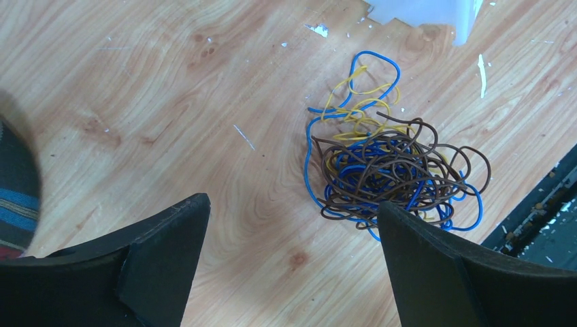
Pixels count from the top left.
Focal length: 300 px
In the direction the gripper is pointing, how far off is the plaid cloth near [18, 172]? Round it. 3cm from the fingertips.
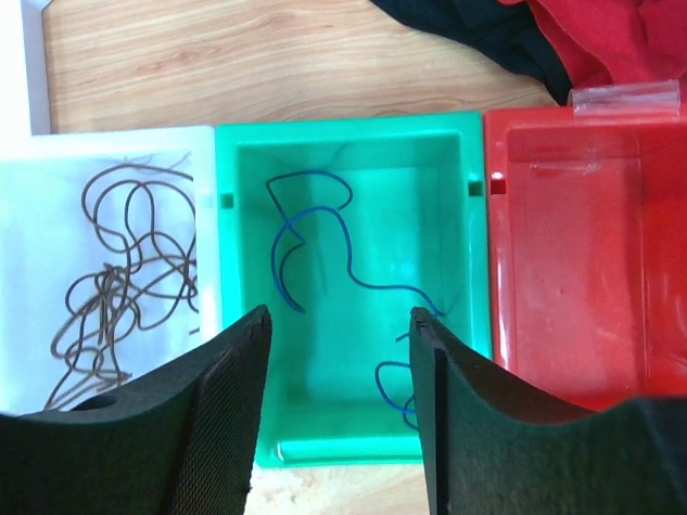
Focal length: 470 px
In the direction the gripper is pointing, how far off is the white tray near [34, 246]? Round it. 8cm from the fingertips.
